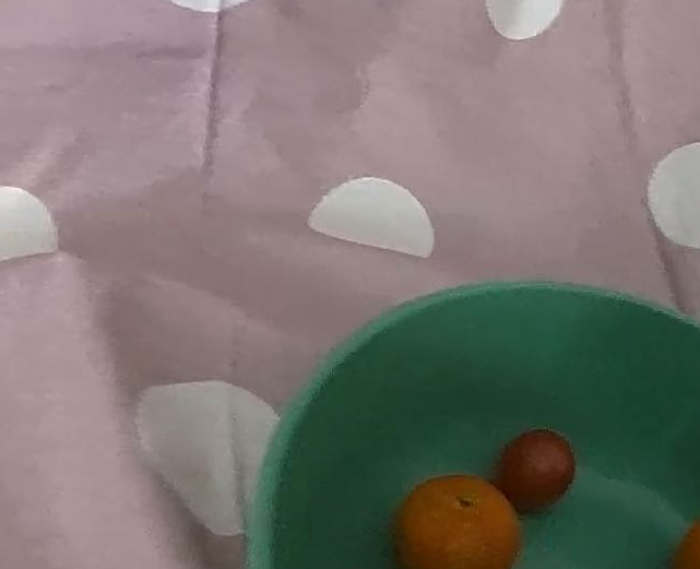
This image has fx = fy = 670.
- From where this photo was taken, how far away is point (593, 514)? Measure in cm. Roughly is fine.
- 24 centimeters.
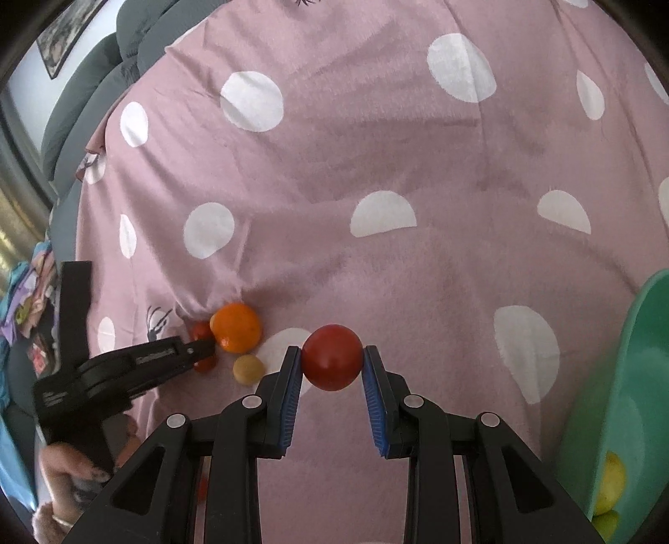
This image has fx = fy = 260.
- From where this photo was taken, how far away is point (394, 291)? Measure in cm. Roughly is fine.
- 20 centimeters.
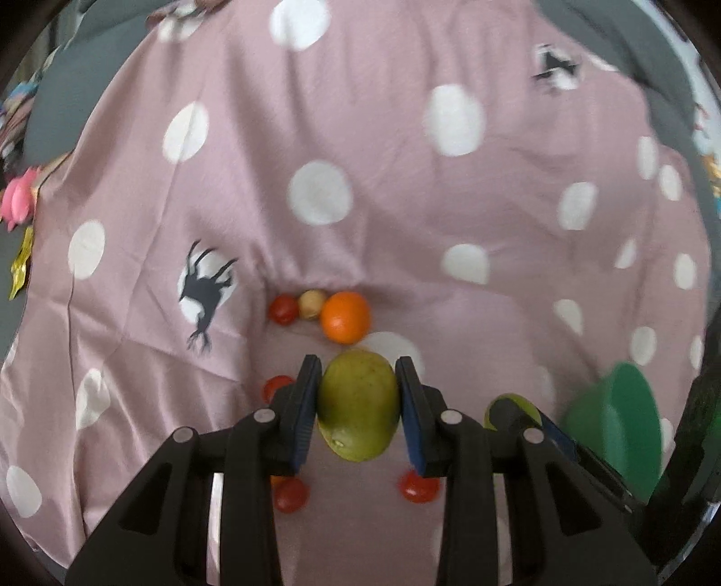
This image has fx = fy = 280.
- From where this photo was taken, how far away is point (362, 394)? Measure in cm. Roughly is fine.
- 10 centimeters.
